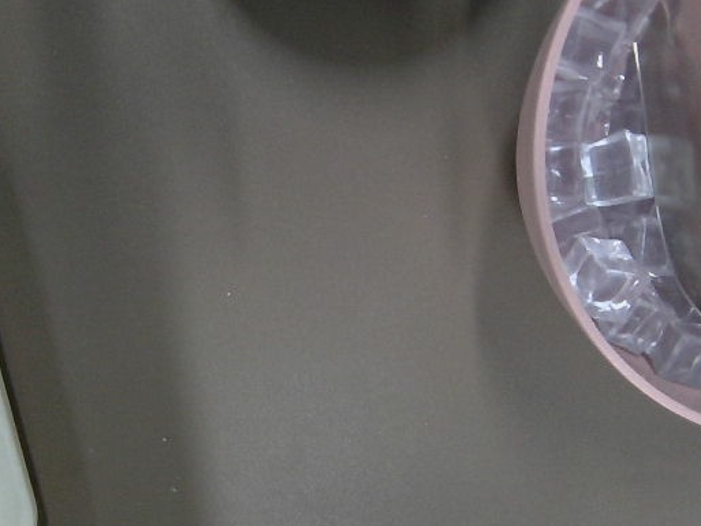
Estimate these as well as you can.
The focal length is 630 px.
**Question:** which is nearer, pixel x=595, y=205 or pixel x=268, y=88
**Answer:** pixel x=595, y=205

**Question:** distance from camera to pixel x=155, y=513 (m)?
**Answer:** 0.295

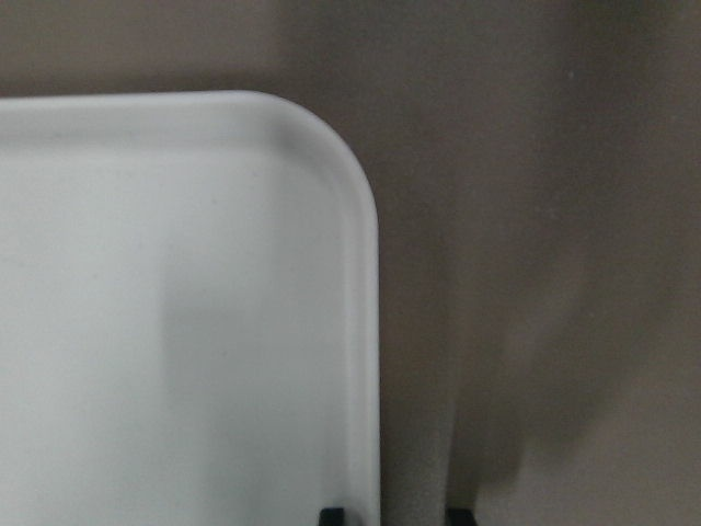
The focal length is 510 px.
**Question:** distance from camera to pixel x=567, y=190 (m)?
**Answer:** 0.135

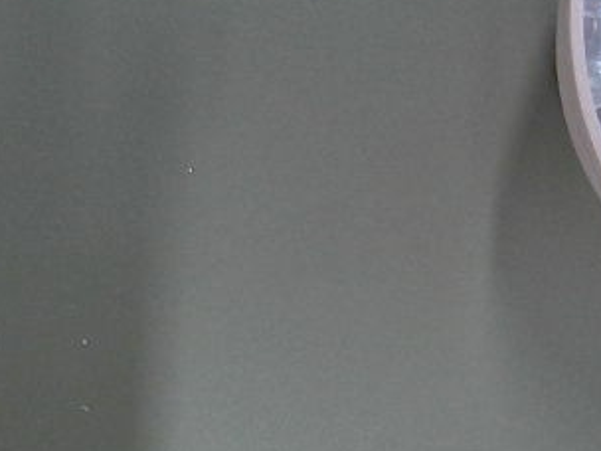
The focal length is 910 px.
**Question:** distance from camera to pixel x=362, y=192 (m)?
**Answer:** 0.339

